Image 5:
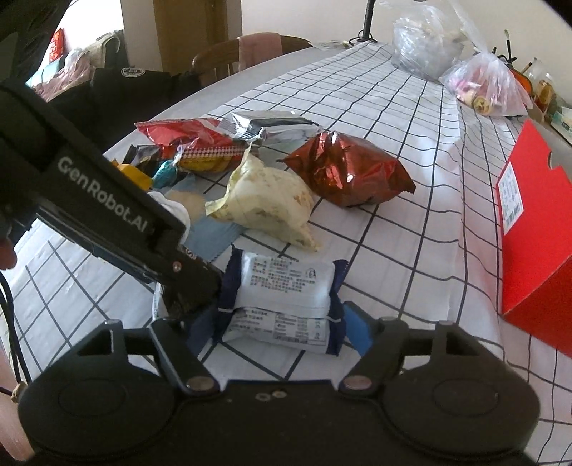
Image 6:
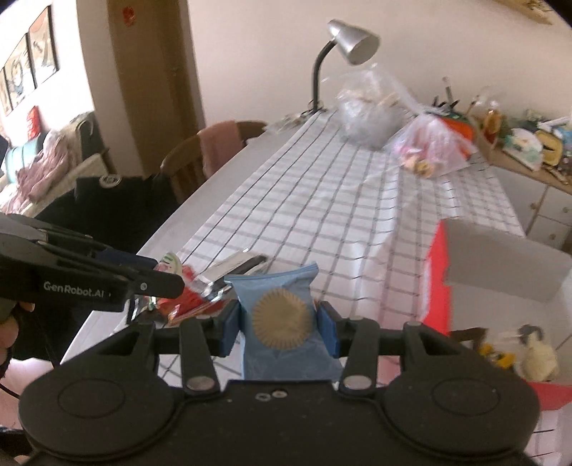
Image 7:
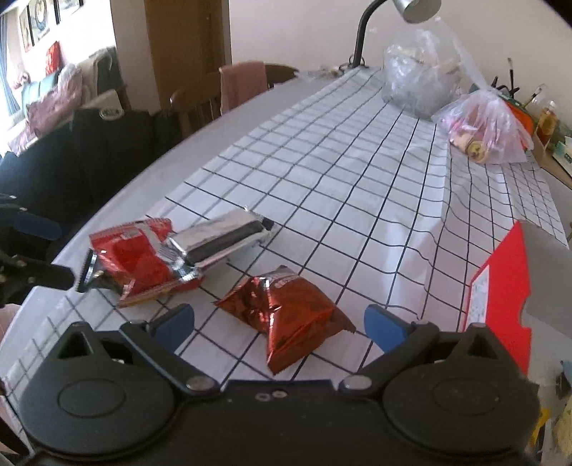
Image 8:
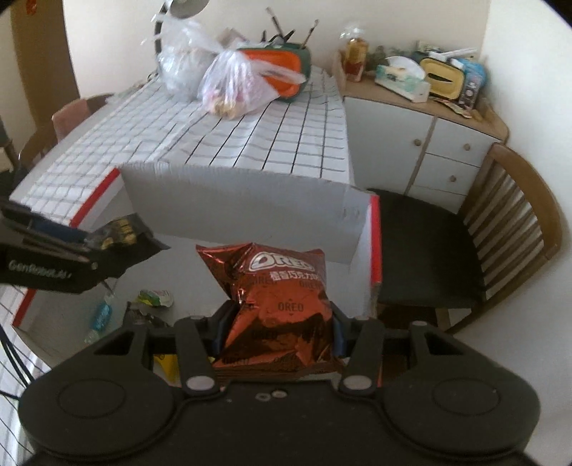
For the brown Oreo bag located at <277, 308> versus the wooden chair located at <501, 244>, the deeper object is the wooden chair.
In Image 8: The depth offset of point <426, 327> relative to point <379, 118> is -594 mm.
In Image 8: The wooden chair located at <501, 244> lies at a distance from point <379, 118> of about 540 mm.
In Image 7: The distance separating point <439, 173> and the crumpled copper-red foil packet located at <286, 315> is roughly 365 mm.
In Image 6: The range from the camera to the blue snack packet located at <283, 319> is 135 mm.
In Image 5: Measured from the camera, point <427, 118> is 361 mm away.
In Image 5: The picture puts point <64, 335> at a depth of 144 mm.
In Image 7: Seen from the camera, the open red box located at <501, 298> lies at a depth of 169 mm.
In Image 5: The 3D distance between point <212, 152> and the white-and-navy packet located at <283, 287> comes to 131 mm.
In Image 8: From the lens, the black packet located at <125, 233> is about 173 mm away.
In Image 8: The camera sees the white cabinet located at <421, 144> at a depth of 708 mm.
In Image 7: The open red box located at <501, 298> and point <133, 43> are 2271 mm apart.
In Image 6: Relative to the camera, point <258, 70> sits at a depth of 1018 mm.
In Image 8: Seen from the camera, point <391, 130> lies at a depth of 696 mm.
